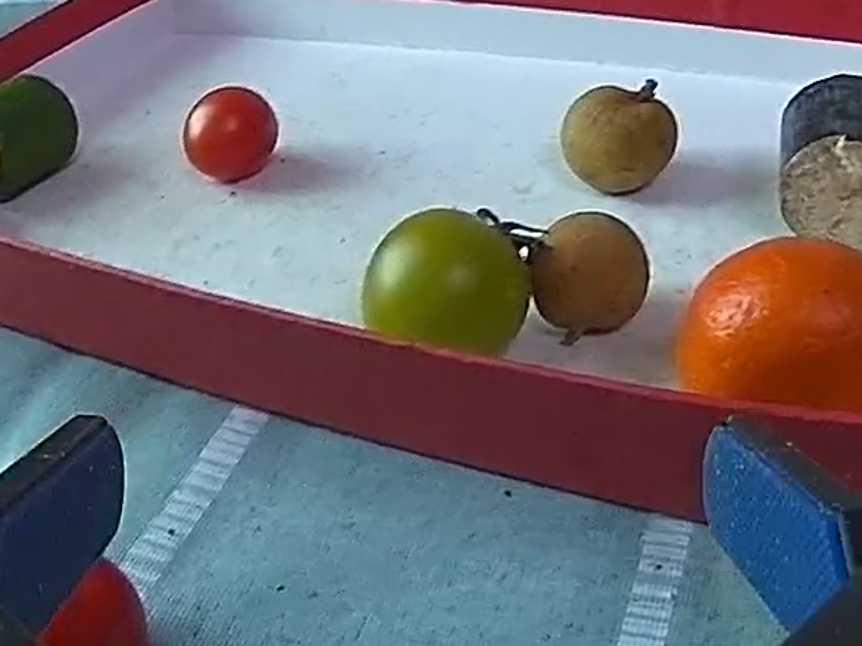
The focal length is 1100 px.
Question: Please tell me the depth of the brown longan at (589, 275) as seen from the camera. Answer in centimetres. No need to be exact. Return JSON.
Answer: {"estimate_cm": 23}

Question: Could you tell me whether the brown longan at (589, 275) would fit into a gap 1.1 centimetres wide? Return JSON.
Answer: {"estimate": false}

